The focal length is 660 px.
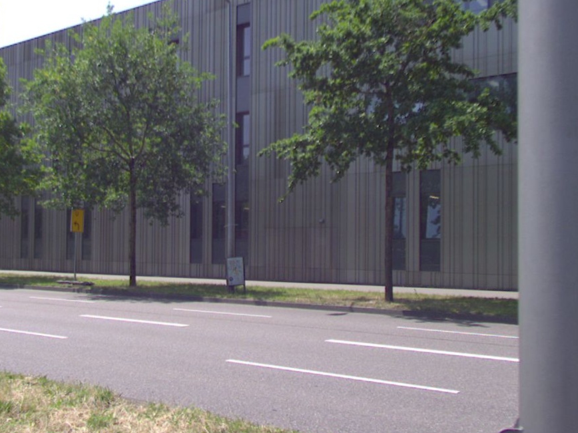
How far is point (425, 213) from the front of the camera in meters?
25.5

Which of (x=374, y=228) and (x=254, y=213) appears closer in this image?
(x=374, y=228)

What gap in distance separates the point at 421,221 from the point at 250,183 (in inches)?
307

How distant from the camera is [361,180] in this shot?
26.7m

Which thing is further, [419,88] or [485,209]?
[485,209]

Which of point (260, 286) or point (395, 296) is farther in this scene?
point (260, 286)

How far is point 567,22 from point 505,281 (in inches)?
879

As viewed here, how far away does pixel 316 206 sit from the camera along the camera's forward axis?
90.6 ft

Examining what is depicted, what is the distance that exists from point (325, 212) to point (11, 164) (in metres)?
14.1

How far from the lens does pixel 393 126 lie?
18.7m

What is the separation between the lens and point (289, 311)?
17571 mm

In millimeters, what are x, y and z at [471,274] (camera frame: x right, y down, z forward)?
(6290, 1987, 24360)

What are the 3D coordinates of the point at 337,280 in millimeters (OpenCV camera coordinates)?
(1861, 2495, 26997)

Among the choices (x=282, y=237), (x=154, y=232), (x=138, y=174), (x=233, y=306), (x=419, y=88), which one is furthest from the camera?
(x=154, y=232)

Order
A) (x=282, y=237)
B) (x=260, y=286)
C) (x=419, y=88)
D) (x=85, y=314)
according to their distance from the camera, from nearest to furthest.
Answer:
(x=85, y=314), (x=419, y=88), (x=260, y=286), (x=282, y=237)

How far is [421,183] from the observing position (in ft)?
83.5

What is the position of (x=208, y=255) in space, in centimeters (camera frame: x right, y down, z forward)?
(-375, 178, 3050)

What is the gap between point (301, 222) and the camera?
2803 cm

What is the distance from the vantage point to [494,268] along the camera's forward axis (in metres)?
24.0

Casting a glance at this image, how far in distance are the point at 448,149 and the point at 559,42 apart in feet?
75.2

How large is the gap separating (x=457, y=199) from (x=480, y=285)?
3.06 meters

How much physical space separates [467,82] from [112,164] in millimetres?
12335

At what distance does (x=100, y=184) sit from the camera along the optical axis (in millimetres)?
23411
